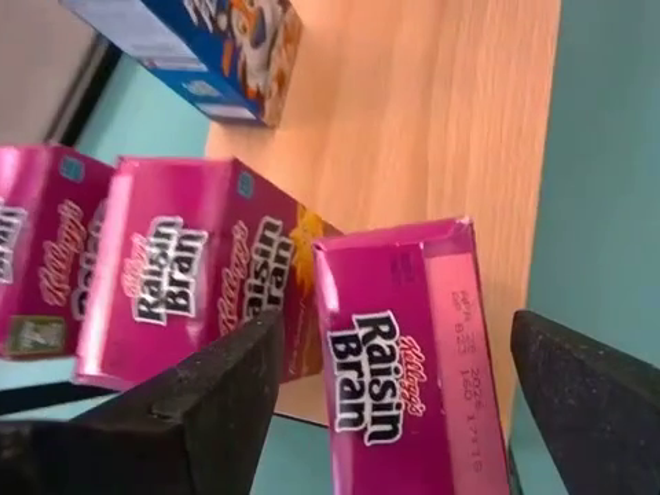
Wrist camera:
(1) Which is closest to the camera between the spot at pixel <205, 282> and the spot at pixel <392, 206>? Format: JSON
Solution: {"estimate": "spot at pixel <205, 282>"}
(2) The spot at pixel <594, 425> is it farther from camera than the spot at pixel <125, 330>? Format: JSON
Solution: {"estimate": false}
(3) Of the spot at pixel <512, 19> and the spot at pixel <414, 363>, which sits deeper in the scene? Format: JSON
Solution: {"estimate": "spot at pixel <512, 19>"}
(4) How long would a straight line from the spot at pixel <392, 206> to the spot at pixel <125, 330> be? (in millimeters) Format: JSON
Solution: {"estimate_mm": 148}
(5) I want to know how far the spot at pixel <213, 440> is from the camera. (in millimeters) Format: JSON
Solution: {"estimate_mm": 68}
